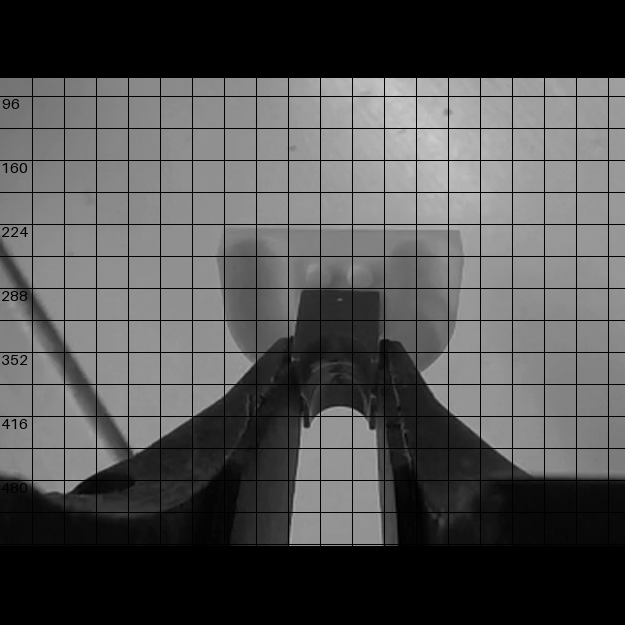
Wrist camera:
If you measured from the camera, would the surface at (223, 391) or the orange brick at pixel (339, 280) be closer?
the orange brick at pixel (339, 280)
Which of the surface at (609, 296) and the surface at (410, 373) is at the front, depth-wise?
the surface at (410, 373)
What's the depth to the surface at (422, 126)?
29.0 centimetres
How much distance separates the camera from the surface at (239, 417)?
10.1 centimetres
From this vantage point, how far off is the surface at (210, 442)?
9.2 centimetres
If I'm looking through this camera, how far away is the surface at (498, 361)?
29.8 centimetres
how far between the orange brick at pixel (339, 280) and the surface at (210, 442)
5.4 centimetres
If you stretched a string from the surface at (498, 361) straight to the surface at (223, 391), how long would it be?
15.8 centimetres
